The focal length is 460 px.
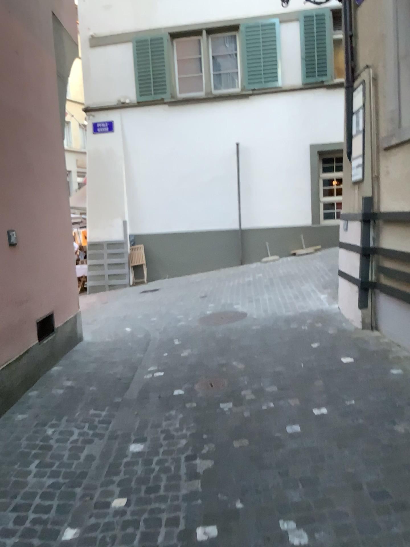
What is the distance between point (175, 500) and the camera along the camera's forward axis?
95.6 inches

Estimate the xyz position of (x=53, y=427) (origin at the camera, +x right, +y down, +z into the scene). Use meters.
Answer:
(-1.08, 1.15, 3.30)

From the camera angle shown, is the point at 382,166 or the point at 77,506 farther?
the point at 382,166

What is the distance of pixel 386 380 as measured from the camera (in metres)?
3.65

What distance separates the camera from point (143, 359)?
483 cm

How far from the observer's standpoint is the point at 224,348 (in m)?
4.93

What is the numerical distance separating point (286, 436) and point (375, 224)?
8.62 feet

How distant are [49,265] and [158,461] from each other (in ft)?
8.24

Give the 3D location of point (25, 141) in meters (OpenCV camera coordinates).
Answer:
(-1.60, -1.14, 4.12)

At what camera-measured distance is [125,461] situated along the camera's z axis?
285 cm

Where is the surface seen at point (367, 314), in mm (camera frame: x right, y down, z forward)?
(1769, 505, 4973)

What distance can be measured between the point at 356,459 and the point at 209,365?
2.04m

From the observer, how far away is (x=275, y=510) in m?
2.26

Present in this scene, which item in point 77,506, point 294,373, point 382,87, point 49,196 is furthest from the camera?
point 49,196

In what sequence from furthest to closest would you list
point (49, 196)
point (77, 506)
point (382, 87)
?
point (49, 196)
point (382, 87)
point (77, 506)

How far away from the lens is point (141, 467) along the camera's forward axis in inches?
109

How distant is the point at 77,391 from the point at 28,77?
2932mm

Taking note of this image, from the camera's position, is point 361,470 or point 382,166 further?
point 382,166

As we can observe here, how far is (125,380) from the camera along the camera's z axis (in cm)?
425

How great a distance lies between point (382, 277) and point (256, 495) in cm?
295

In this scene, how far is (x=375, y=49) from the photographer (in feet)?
14.4

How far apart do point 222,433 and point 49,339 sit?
219cm
